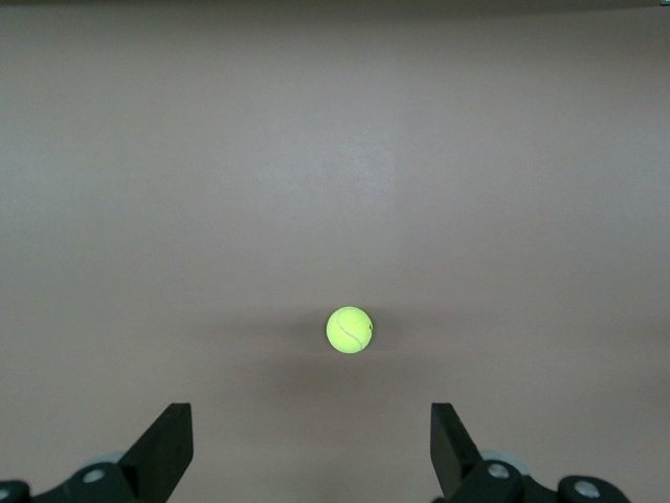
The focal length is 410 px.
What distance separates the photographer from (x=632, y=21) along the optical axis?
1.792 ft

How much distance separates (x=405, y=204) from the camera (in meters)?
0.579

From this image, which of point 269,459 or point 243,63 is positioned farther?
point 269,459

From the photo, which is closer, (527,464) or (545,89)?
(545,89)

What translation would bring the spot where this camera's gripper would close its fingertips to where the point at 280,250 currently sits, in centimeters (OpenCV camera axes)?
(-7.4, -7.0, 42.5)

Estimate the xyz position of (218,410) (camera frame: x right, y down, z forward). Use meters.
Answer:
(-0.183, 0.235, 0.617)

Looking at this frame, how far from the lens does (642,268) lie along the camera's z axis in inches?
23.01

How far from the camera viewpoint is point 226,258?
23.27 inches

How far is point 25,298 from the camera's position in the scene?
0.600 m

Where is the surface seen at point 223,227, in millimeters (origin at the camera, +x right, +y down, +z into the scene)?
(-166, -41, 586)

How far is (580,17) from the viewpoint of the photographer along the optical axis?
0.547 metres

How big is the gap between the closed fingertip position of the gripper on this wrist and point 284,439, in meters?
0.513

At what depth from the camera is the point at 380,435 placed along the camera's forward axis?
2.027 feet

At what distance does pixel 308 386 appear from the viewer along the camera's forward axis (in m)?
0.612

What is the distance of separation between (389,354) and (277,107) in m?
0.392

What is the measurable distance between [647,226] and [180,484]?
0.802 meters

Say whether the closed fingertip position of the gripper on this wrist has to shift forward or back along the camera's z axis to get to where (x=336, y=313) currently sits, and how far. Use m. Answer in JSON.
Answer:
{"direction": "forward", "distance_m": 0.419}

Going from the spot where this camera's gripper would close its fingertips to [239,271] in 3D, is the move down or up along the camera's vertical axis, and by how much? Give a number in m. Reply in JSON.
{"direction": "up", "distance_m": 0.039}

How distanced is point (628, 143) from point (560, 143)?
3.76 inches

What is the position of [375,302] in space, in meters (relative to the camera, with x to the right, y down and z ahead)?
(0.054, 0.068, 0.597)

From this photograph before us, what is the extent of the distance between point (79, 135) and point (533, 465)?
0.832 meters

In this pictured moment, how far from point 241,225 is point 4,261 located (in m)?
0.356

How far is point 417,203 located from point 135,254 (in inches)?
16.35

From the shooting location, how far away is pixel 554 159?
0.568 m
